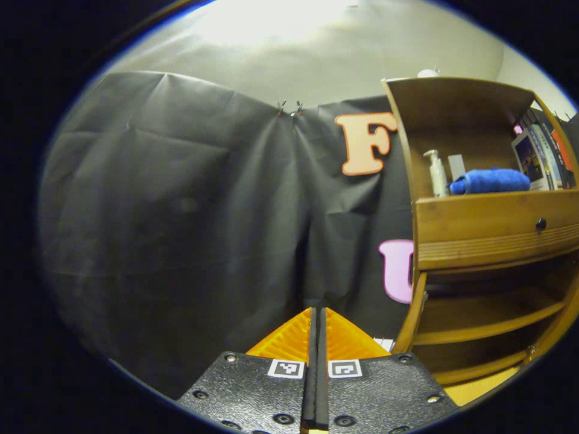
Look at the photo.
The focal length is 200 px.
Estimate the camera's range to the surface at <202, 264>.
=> 44.6 centimeters
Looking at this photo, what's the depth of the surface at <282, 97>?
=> 85.3 centimeters
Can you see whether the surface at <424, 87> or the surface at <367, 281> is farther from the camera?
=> The surface at <367, 281>
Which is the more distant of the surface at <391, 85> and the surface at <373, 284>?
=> The surface at <373, 284>
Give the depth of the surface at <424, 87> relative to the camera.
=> 32.1 centimeters
